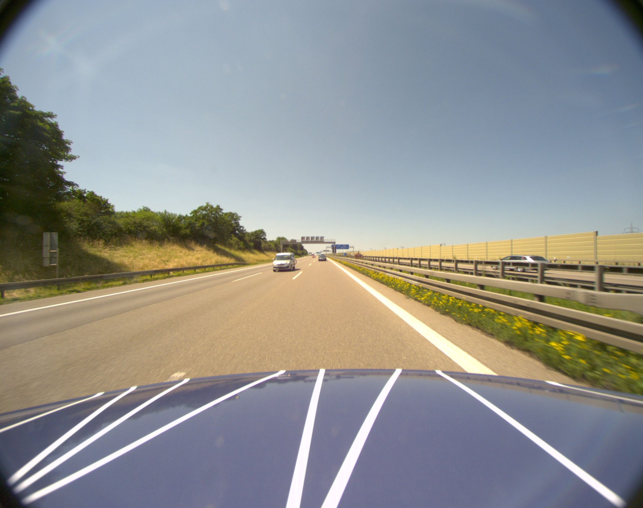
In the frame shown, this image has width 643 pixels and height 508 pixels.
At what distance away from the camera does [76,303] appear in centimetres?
901

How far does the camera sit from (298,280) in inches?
565

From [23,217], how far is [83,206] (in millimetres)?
6670

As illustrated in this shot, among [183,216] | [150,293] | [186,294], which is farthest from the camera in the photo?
[183,216]

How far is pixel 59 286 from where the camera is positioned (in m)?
11.1

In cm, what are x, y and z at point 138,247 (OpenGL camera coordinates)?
(-2143, 109, -2630)

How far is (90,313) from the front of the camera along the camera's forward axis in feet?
24.1

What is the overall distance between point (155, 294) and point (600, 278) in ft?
49.7

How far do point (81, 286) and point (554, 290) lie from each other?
2318 cm

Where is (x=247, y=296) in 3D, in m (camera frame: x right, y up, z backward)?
(-3.20, -1.67, -9.60)

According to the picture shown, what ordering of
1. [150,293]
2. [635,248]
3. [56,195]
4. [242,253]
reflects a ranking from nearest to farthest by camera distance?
[150,293] < [56,195] < [635,248] < [242,253]

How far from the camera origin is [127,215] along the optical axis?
32.9m

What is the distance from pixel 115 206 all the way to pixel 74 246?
55.5 ft

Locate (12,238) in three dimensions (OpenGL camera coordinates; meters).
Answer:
(-21.45, 1.24, -15.59)

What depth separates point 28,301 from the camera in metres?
9.65

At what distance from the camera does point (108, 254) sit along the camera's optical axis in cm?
2089

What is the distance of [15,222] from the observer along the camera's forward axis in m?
15.7

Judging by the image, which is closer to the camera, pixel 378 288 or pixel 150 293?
pixel 378 288

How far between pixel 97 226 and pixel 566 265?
133 feet

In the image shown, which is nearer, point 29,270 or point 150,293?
point 150,293

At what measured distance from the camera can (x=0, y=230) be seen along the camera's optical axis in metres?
16.0

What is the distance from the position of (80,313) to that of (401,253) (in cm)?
8039

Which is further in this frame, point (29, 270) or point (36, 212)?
point (36, 212)
